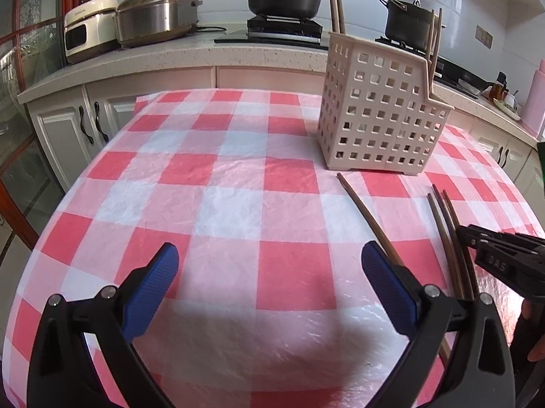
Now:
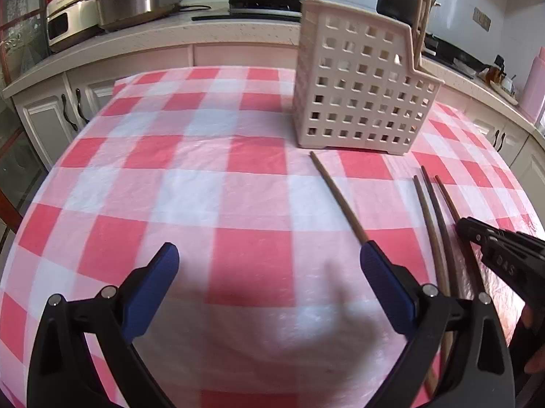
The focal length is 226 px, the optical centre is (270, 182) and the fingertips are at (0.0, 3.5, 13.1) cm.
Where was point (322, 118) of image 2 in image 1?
[349, 143]
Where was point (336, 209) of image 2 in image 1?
[364, 223]
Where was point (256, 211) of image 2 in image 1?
[296, 226]
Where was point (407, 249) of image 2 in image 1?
[425, 258]
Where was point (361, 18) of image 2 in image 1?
[387, 54]
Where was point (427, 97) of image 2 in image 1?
[439, 122]
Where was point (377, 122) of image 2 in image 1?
[396, 146]
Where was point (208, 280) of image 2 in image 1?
[257, 288]
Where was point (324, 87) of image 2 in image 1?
[352, 115]
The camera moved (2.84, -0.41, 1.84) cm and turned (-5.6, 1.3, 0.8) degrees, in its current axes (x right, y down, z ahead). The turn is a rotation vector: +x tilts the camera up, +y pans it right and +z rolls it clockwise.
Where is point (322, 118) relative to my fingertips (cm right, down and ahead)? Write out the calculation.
Same point in image 1: (349, 143)
Lens distortion: too large to triangulate
Estimated depth ≈ 20.4 cm
Right of the camera ≈ 4.9 cm
Down from the camera ≈ -6.0 cm
From the fingertips = (right, down, depth) − fingertips = (4.9, -6.0, 20.4) − (0.0, 3.5, 13.1) = (4.9, -9.5, 7.3) cm
Is that point where the fingertips would close? no
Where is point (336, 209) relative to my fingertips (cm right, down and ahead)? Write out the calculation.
Same point in image 1: (364, 223)
Lens distortion: too large to triangulate
Estimated depth ≈ 18.1 cm
Right of the camera ≈ 5.5 cm
Down from the camera ≈ 2.2 cm
From the fingertips = (right, down, depth) − fingertips = (5.5, 2.2, 18.1) − (0.0, 3.5, 13.1) = (5.5, -1.3, 5.0) cm
Is that point where the fingertips would close? no
